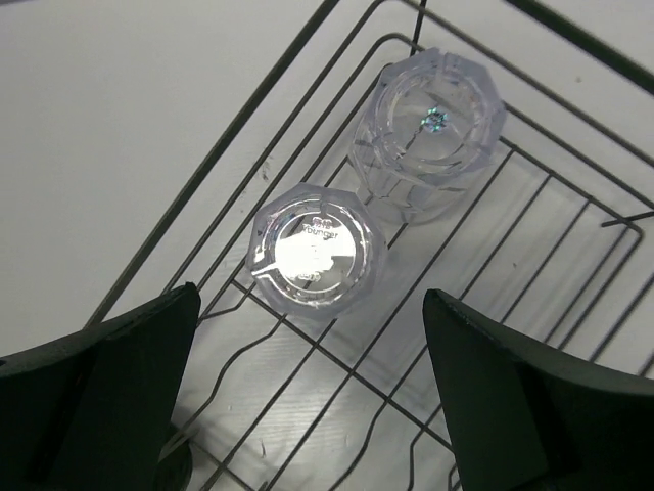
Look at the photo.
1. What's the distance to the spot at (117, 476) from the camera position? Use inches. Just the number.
3.7
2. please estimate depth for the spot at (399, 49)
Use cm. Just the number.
30.6
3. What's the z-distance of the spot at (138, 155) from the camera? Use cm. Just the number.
31.9
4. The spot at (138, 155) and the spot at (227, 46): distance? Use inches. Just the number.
4.4
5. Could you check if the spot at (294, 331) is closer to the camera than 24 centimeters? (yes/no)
no
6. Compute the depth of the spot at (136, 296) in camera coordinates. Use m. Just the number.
0.313
